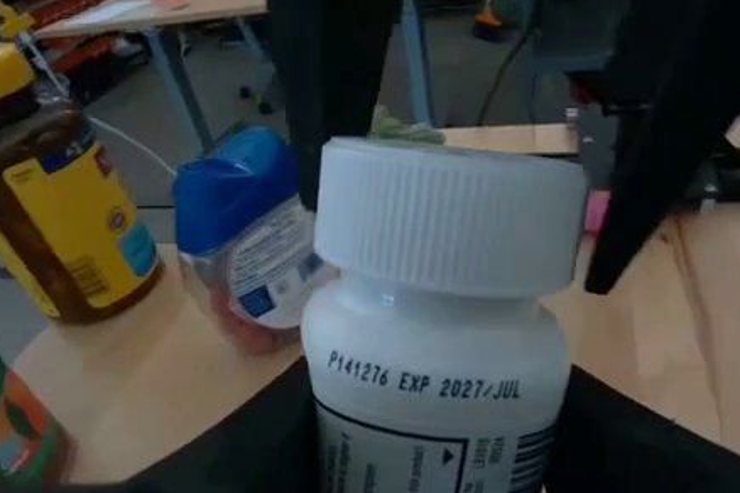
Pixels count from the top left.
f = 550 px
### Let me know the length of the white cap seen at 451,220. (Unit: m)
about 0.037 m

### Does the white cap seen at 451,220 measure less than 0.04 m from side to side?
yes

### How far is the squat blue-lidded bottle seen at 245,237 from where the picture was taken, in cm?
about 21.9 cm

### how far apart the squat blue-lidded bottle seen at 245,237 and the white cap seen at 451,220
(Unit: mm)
about 162 mm

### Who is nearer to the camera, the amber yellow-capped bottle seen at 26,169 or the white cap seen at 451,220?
the white cap

